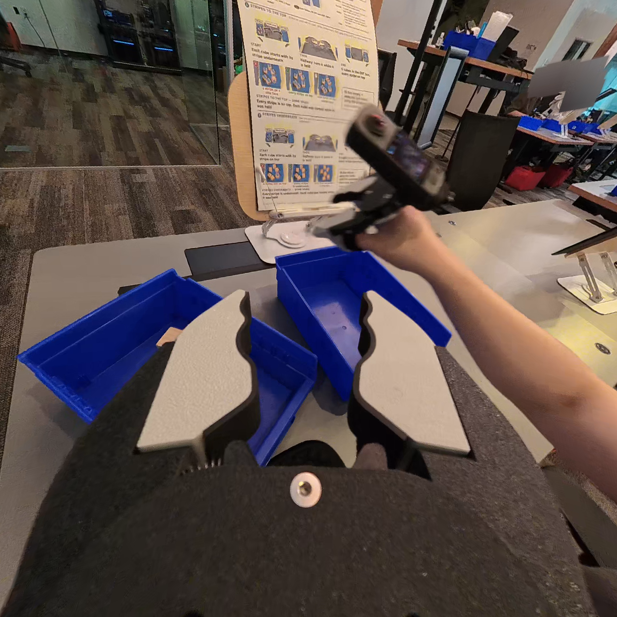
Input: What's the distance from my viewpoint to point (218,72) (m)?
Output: 3.841
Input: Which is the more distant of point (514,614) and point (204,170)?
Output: point (204,170)
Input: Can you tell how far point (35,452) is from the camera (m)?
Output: 0.317
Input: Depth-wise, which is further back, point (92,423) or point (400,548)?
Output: point (92,423)
